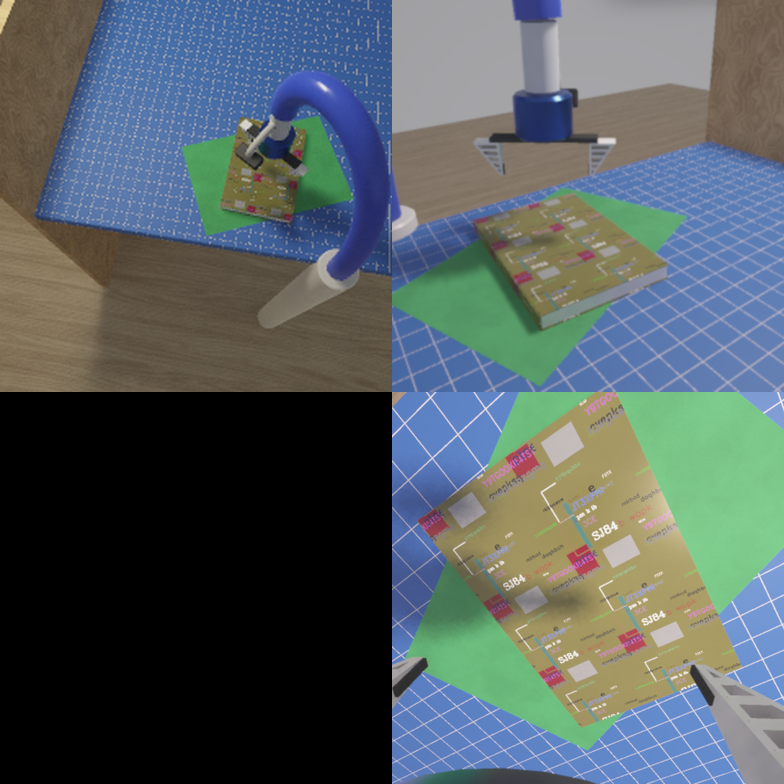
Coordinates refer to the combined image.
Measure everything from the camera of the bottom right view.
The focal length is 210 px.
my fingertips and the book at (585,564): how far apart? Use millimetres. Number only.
88

